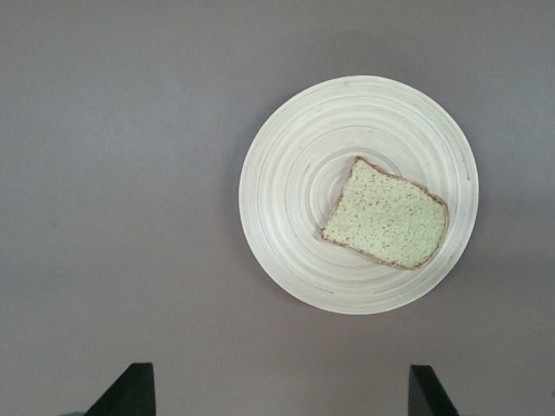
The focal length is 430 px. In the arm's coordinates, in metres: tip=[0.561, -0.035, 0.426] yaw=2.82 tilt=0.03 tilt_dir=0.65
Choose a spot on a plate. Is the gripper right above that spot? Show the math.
Plate: pixel (378, 119)
Going straight down, the gripper lands at: (306, 238)
Gap right in the image: about 0.093 m
Gap up in the image: about 0.153 m
Image right, in the arm's axes = (cos(yaw), sin(yaw)) = (cos(2.82), sin(2.82)) = (-0.949, 0.316)
Image up, in the arm's axes = (-sin(yaw), cos(yaw)) = (-0.316, -0.949)
Move = gap right * image right + gap up * image up = 0.093 * (-0.949, 0.316) + 0.153 * (-0.316, -0.949) = (-0.137, -0.116) m
Goal = tip + move = (0.561, -0.035) + (-0.137, -0.116) = (0.424, -0.151) m
Distance to move = sqrt((-0.137)^2 + (-0.116)^2) = 0.180 m
Lined up (within 0.02 m)? 0.180 >= 0.02, so no
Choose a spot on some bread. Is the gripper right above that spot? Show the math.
Bread: pixel (386, 217)
Going straight down, the gripper lands at: (306, 238)
Gap right in the image: about 0.103 m
Gap up in the image: about 0.029 m
Image right, in the arm's axes = (cos(yaw), sin(yaw)) = (cos(2.82), sin(2.82)) = (-0.949, 0.316)
Image up, in the arm's axes = (-sin(yaw), cos(yaw)) = (-0.316, -0.949)
Move = gap right * image right + gap up * image up = 0.103 * (-0.949, 0.316) + 0.029 * (-0.316, -0.949) = (-0.107, 0.005) m
Goal = tip + move = (0.561, -0.035) + (-0.107, 0.005) = (0.454, -0.030) m
Distance to move = sqrt((-0.107)^2 + 0.005^2) = 0.107 m
Lined up (within 0.02 m)? 0.107 >= 0.02, so no
